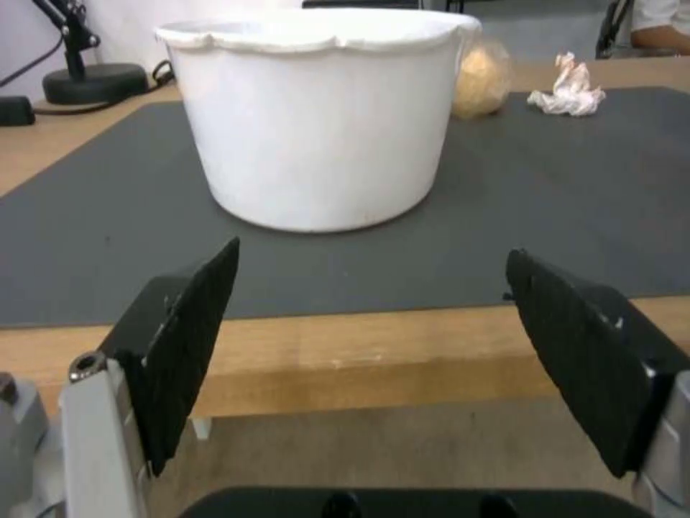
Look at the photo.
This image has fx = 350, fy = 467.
The 3D distance between the bowl @ (316, 116) and the spot at pixel (609, 70) comes to 71.1 centimetres.
Weighing the spot at pixel (609, 70) against the bowl @ (316, 116) for camera distance, the nearer is the bowl @ (316, 116).
Out of the spot at pixel (261, 60) and the spot at pixel (667, 404), closest to the camera is the spot at pixel (667, 404).
A string stretched from the spot at pixel (408, 228) to the spot at pixel (667, 404) would measure 17.1 centimetres.
The depth at the spot at pixel (242, 347) is 16.6 centimetres.
A straight line from the spot at pixel (261, 60) to the spot at pixel (291, 242) would be 8.4 centimetres long.
Depth comparison of the spot at pixel (291, 242) and the spot at pixel (27, 460): the farther is the spot at pixel (291, 242).
